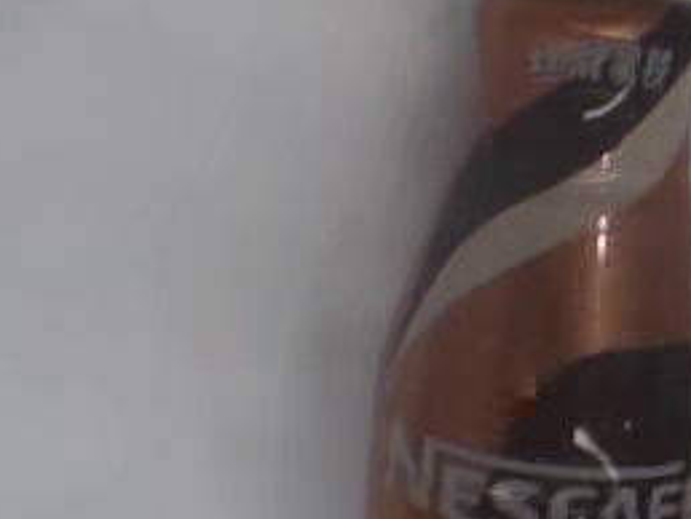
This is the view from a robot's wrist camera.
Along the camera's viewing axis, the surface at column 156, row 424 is 26 centimetres out.
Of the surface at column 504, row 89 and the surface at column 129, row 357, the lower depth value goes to the surface at column 504, row 89.
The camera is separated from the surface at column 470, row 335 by 21 centimetres.
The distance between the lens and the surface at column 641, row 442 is 20 centimetres.
